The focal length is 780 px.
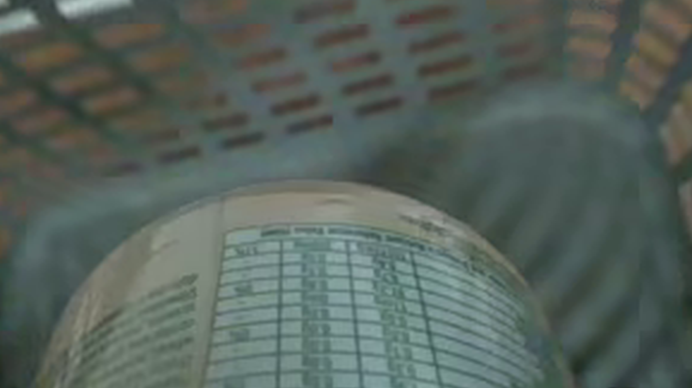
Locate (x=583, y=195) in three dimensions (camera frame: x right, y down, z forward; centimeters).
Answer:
(11.3, 0.0, 37.5)

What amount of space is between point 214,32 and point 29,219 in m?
0.200

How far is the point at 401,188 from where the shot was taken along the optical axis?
0.396 meters

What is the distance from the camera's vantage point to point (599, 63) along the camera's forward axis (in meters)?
0.352

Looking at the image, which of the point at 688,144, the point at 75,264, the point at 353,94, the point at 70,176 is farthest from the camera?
the point at 75,264

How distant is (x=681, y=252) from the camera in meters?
0.354

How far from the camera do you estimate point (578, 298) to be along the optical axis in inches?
14.39

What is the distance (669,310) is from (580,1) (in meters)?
0.146

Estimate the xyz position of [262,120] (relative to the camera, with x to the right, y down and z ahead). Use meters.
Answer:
(-0.041, -0.036, 0.380)

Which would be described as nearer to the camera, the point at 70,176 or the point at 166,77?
the point at 166,77

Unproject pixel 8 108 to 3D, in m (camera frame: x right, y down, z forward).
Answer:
(-0.146, -0.037, 0.330)

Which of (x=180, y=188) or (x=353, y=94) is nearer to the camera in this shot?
(x=353, y=94)

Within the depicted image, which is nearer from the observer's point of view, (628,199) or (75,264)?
(628,199)

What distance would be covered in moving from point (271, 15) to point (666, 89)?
168 mm

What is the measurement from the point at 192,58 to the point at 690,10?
190 mm

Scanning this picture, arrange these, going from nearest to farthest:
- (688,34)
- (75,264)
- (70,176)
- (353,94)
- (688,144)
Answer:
(688,34) < (688,144) < (353,94) < (70,176) < (75,264)

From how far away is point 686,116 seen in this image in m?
0.320

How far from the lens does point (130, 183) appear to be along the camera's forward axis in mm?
423

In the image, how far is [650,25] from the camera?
0.303 m

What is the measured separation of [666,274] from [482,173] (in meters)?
0.095

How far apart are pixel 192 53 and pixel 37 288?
20.4 centimetres

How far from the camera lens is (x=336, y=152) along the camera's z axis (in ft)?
1.334

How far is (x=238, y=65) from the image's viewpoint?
32.7 cm
